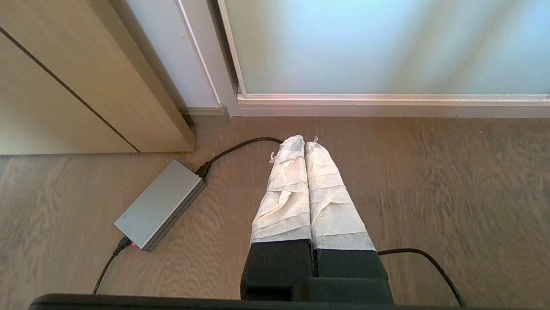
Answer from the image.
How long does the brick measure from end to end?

Around 22.0 centimetres.

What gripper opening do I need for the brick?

Around 11.5 centimetres.

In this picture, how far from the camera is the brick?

Around 69.9 centimetres.

